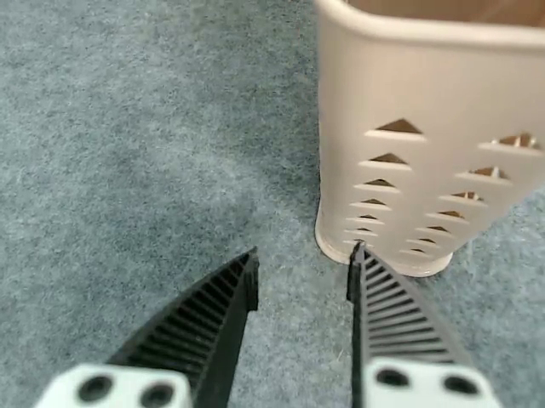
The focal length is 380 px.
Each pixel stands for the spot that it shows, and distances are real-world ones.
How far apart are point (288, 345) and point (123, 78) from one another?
0.209 m

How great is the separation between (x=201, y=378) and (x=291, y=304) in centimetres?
11.9

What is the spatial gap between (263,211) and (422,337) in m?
0.140

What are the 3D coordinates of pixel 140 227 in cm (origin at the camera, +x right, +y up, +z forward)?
(-7.5, -1.4, 22.2)

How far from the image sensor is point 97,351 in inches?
7.65

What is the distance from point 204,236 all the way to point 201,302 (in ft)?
0.364

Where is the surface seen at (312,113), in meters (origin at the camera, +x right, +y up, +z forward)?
(0.027, 0.057, 0.247)

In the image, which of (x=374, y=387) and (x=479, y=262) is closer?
(x=374, y=387)

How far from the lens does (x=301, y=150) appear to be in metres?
0.235

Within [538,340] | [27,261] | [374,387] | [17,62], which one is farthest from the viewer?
[17,62]

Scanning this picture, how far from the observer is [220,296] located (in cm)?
11.3

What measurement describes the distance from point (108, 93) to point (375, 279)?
0.231m

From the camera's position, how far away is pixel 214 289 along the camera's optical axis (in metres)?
0.114

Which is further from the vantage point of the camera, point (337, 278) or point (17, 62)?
point (17, 62)

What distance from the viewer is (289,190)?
22.5cm

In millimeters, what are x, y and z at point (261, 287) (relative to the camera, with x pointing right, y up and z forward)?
(-5, -45, 202)

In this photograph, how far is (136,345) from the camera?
88 mm

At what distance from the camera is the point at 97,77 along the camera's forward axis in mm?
272

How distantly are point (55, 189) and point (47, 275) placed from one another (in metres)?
0.054

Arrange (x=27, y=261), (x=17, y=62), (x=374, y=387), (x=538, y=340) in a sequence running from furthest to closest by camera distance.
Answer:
(x=17, y=62) > (x=27, y=261) > (x=538, y=340) > (x=374, y=387)

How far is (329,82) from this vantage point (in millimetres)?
89

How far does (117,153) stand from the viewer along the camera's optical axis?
244 millimetres

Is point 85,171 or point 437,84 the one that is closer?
point 437,84
